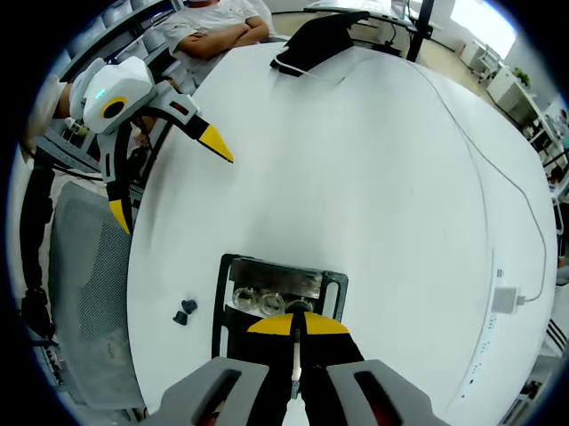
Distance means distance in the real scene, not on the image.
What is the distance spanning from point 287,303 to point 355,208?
0.12m

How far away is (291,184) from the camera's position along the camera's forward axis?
211 mm

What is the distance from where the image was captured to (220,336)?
178mm

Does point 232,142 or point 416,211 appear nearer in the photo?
point 416,211

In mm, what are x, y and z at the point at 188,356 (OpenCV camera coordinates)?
(-140, 174, 176)

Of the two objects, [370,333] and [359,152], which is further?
[359,152]

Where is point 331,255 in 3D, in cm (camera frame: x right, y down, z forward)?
(3.8, 3.1, 19.1)

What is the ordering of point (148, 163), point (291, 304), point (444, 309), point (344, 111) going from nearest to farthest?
point (291, 304) < point (444, 309) < point (344, 111) < point (148, 163)

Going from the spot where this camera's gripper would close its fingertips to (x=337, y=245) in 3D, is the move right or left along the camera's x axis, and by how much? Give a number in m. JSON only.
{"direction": "right", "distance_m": 0.041}

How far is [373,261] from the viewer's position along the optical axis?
0.19 m

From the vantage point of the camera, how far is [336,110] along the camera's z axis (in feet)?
0.76

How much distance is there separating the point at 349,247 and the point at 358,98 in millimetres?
230

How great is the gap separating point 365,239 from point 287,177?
0.11 metres

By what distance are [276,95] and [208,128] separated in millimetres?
152

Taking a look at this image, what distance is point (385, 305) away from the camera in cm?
17.5

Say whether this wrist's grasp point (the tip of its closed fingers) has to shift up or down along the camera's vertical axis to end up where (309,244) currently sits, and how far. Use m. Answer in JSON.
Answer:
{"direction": "up", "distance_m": 0.042}

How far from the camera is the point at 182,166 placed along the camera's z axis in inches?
9.21

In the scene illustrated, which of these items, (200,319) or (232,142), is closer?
(200,319)

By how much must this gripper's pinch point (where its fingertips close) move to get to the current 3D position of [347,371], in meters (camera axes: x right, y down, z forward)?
(0.014, -0.011, -0.076)

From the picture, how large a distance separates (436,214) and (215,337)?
30.8cm

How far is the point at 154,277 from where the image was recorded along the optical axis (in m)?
0.20

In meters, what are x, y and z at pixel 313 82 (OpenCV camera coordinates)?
(0.032, -0.241, 0.250)

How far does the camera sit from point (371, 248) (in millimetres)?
189

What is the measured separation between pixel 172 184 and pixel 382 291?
30.8cm

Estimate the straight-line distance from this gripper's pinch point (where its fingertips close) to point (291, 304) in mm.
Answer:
9

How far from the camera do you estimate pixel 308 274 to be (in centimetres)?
14.9

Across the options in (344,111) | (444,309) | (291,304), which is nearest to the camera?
(291,304)
